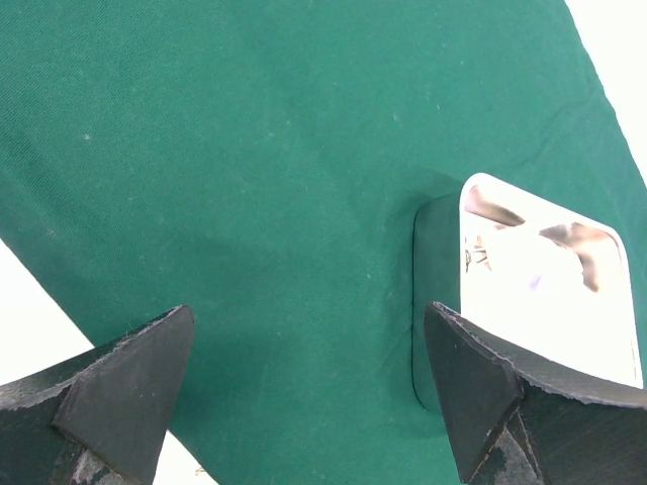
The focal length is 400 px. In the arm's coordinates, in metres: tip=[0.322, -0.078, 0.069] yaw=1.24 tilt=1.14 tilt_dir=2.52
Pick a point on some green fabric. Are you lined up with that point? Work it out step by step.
Green fabric: pixel (233, 159)
Where the gripper would land, going straight down: (250, 315)
Offset right in the image ≈ -0.013 m
Offset up in the image ≈ 0.079 m
Image right, in the arm's axes = (cos(yaw), sin(yaw)) = (cos(1.24), sin(1.24)) = (0.325, 0.946)
Image up, in the arm's axes = (-sin(yaw), cos(yaw)) = (-0.946, 0.325)
Move = offset right × image right + offset up × image up = -0.013 × (0.325, 0.946) + 0.079 × (-0.946, 0.325) = (-0.079, 0.013) m
New position = tip + move = (0.322, -0.078) + (-0.079, 0.013) = (0.243, -0.065) m
Length of the move = √((-0.079)² + 0.013²) = 0.080 m
Lined up (within 0.02 m)? 0.080 ≥ 0.02, so no
